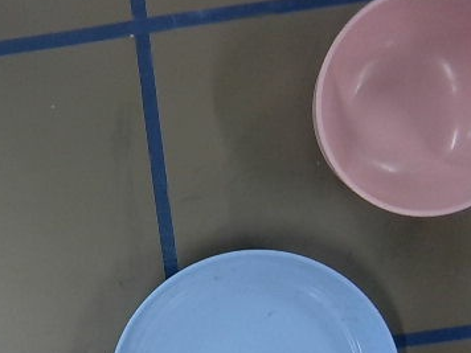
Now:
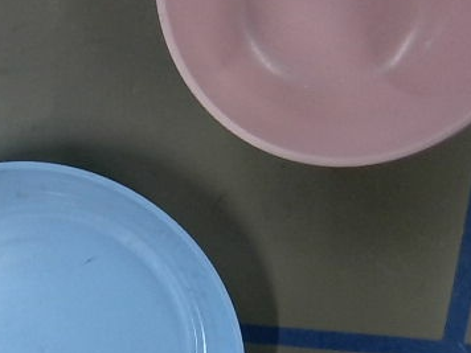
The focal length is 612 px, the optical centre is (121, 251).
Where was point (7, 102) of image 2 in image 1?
[197, 218]
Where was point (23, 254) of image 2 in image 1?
[223, 319]
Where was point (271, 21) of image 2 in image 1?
[364, 139]
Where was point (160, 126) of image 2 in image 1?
[302, 215]
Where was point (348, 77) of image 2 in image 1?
[417, 164]
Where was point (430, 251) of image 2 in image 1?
out of view
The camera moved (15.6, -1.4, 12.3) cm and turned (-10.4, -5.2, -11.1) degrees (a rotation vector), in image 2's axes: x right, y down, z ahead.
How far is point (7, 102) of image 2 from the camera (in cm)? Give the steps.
In image 1: (197, 218)
Lens distortion: small
Corrected for the turn = (197, 218) rotated by (10.4, 5.2, 11.1) degrees = (273, 125)
Shift in x = 273 - 7 = 266 px
Pixels from centre = 273 - 121 = 152 px
Depth = (focal length × move right - pixels from centre × move ahead) / shift = (612 × 15.6 - 152 × 12.3) / 266 = (9547.2 - 1869.6) / 266 = 7677.6 / 266 = 28.9 cm
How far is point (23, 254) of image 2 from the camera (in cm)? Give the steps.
In image 1: (223, 319)
Lens distortion: small
Corrected for the turn = (223, 319) rotated by (10.4, 5.2, 11.1) degrees = (276, 232)
Shift in x = 276 - 23 = 253 px
Pixels from centre = 276 - 121 = 155 px
Depth = (focal length × move right - pixels from centre × move ahead) / shift = (612 × 15.6 - 155 × 12.3) / 253 = (9547.2 - 1906.5) / 253 = 7640.7 / 253 = 30.2 cm
